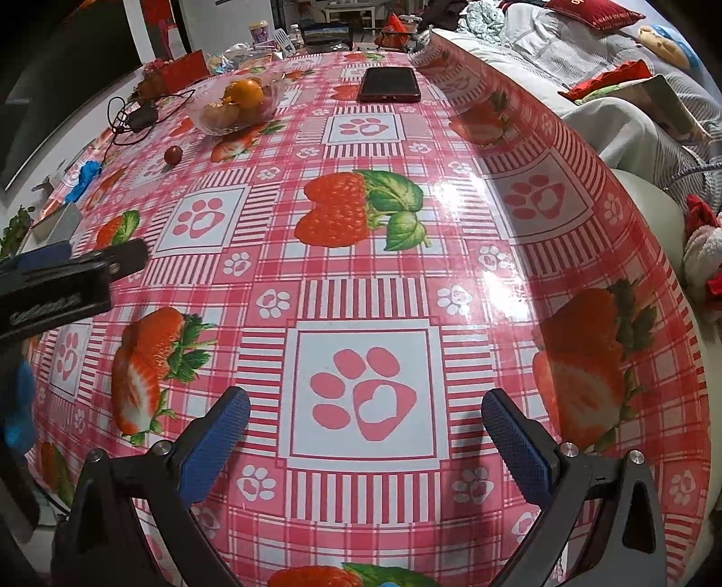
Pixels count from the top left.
the depth at the small dark red fruit seen at [173, 154], in inches? Round it. Answer: 9 in
Estimate the distance between the camera and the black phone seen at [391, 85]. In inches, please. Round it. Answer: 11 in
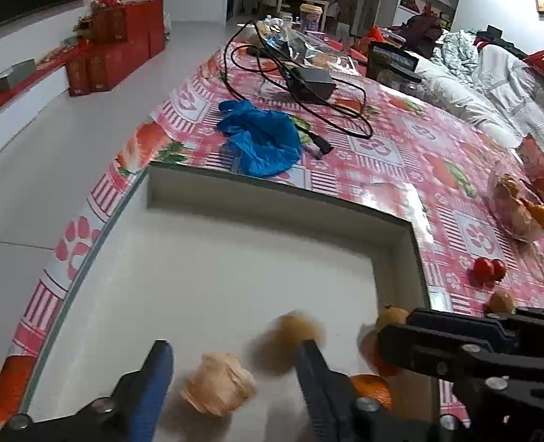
the depth at the shallow white tray seen at [280, 213], in inches? Round it. Answer: 9 in
Estimate the distance between the camera and the peeled pale fruit seen at [219, 390]. In inches, please. Round it. Answer: 5 in
